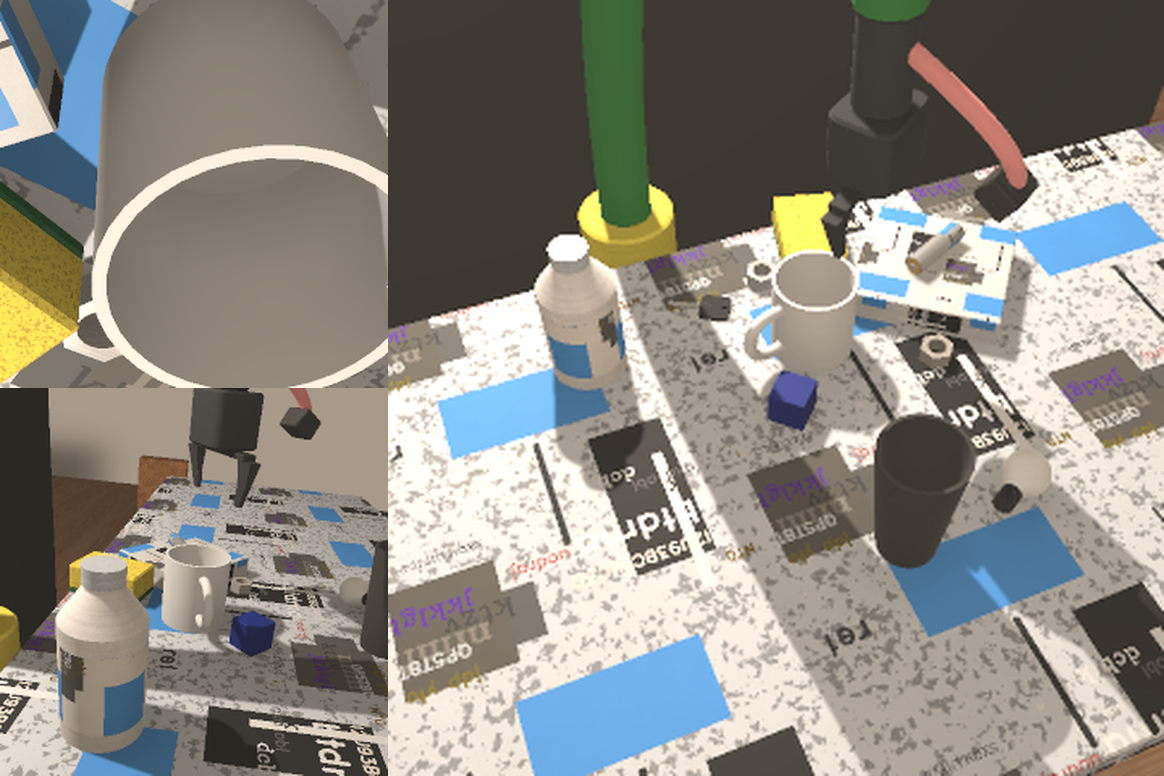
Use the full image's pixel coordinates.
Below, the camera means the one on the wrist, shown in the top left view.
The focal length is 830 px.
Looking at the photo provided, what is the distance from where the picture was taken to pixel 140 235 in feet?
0.712

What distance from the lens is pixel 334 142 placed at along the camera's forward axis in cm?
15.8

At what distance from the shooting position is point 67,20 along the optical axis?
21.7 centimetres

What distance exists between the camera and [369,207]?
0.208m

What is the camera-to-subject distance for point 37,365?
0.980 feet

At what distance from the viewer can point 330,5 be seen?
21.9cm

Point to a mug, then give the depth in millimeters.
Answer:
(266, 230), 236 millimeters
